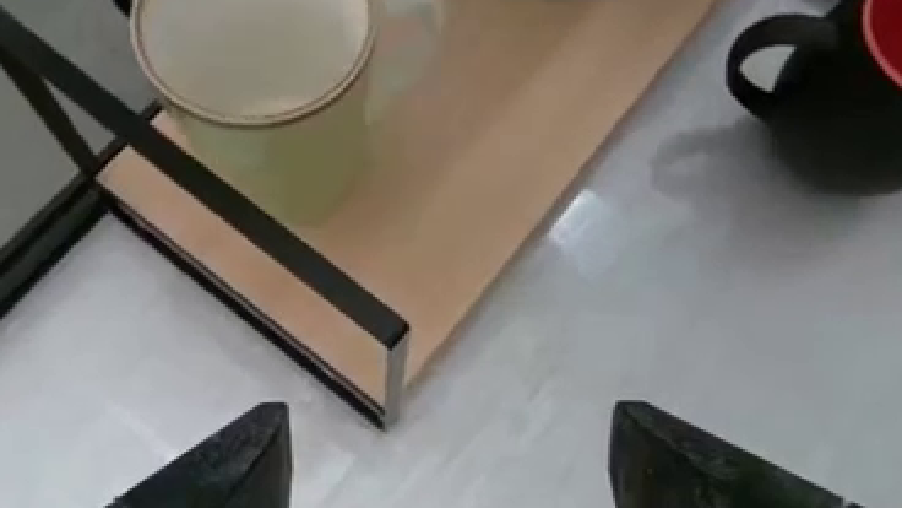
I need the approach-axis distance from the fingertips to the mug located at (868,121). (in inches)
About 12.2 inches, forward only.
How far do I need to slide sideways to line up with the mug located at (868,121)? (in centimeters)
It comes to 23.1 centimeters to the right.
